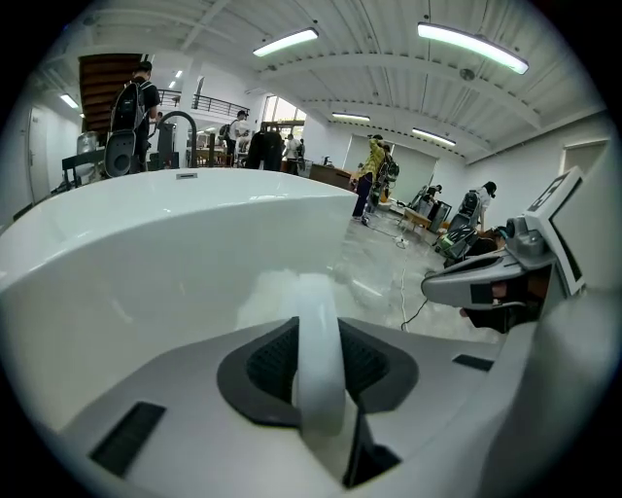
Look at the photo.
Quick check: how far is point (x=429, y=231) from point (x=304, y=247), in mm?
4879 millimeters

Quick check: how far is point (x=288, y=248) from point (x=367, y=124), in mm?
5743 millimeters

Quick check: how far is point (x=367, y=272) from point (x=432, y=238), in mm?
3162 millimeters

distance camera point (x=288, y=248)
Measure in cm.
39.1 centimeters

